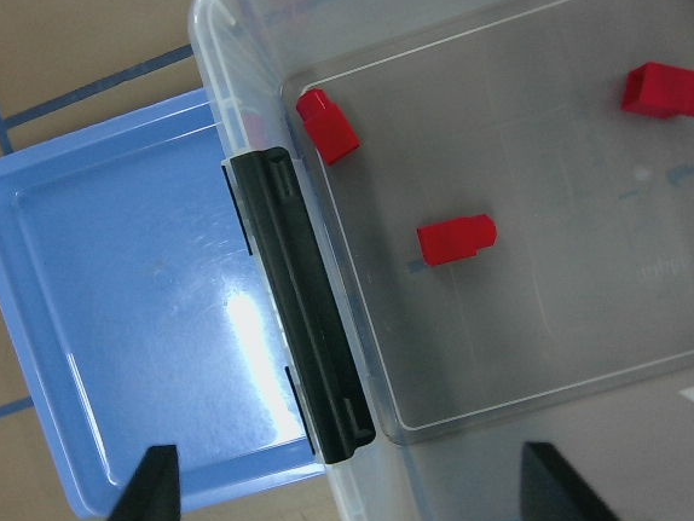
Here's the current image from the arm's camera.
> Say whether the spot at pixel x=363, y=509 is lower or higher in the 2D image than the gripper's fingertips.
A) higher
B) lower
B
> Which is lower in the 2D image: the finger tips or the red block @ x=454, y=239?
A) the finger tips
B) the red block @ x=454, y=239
A
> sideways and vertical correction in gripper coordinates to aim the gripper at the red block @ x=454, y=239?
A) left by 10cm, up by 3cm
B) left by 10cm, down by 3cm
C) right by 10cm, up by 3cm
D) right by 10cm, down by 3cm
C
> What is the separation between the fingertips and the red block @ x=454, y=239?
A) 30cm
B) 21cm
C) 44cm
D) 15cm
A
